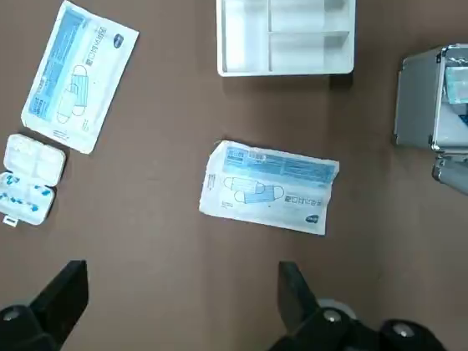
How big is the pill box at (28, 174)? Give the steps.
Real span ≈ 17.5 cm
Opposite edges: (13, 226), (39, 142)
Span in the image = √((39 − 13)² + (226 − 142)²) = 88 px
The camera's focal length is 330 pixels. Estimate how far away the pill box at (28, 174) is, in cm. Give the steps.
Depth = focal length × real span / span in the image = 330 × 17.5 / 88 = 65.6 cm
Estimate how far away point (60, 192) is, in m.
0.633
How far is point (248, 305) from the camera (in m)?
0.653
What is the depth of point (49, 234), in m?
0.645
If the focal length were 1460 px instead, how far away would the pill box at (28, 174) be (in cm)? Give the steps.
Depth = focal length × real span / span in the image = 1460 × 17.5 / 88 = 290.3 cm
